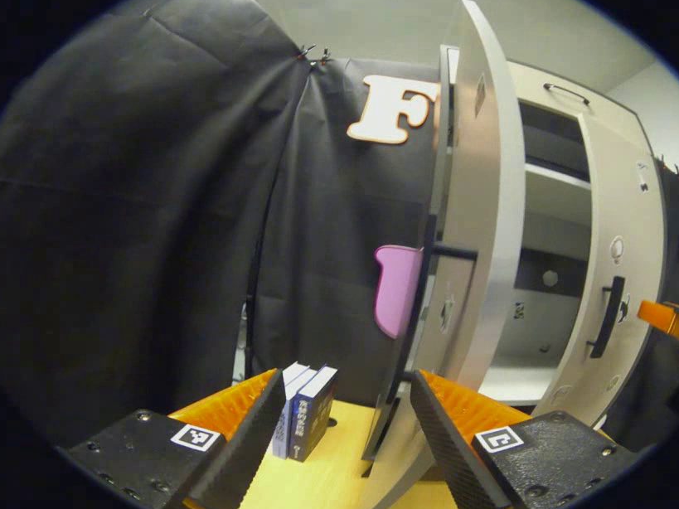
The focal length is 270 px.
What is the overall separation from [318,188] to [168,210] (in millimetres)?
403

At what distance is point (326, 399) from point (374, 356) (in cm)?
22.8

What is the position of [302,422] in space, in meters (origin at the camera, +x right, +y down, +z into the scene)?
(-0.073, 0.352, 0.396)

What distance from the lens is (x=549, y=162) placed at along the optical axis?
50.6cm

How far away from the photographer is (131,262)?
34.9cm

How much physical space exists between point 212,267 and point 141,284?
17.1 centimetres

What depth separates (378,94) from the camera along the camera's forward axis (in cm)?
67.3

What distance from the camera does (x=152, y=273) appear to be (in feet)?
1.288

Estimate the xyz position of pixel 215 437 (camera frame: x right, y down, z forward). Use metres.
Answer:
(-0.044, 0.071, 0.062)

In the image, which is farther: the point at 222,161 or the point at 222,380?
the point at 222,380

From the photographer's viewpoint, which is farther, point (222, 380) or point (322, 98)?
point (322, 98)

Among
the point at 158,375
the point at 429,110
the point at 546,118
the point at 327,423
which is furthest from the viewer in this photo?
the point at 429,110

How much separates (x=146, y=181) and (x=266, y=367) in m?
0.599

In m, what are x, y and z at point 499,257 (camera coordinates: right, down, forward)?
(0.075, 0.001, 0.108)

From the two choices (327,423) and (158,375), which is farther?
(327,423)

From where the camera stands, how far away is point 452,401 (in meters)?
0.097

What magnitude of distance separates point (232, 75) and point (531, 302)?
0.941 m

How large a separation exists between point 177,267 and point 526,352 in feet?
2.747

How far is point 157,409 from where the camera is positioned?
40.5 centimetres

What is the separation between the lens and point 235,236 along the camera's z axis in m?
0.558

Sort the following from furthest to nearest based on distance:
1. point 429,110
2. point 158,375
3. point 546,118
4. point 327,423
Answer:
point 429,110 → point 327,423 → point 158,375 → point 546,118

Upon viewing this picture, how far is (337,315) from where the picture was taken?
0.685 metres

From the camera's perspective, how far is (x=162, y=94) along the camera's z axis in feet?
0.994
